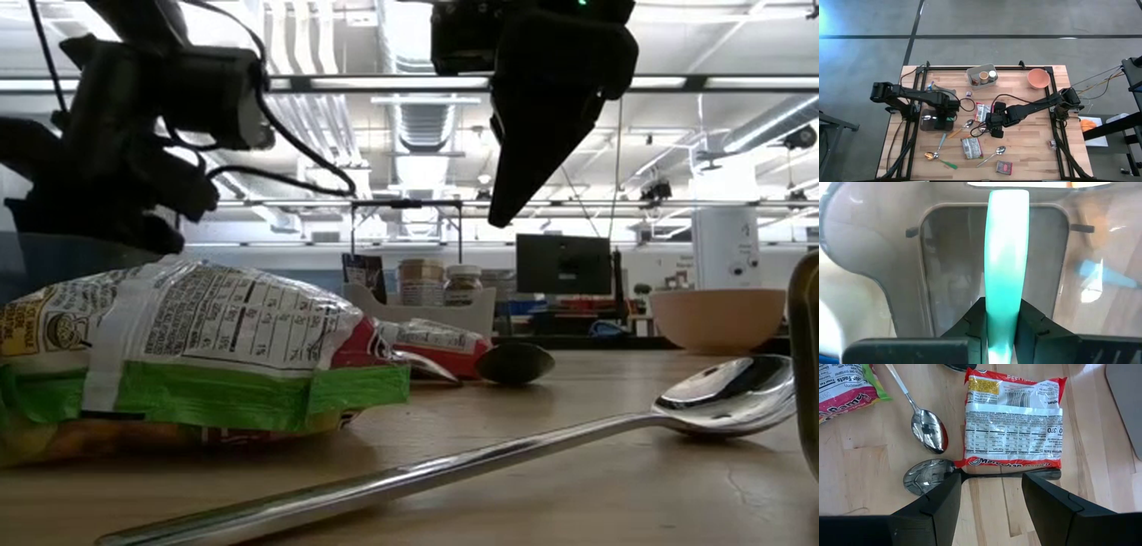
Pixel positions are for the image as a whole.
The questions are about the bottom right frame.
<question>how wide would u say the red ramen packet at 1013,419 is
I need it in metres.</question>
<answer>0.117 meters.</answer>
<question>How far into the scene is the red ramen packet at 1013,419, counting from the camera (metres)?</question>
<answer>0.188 meters.</answer>
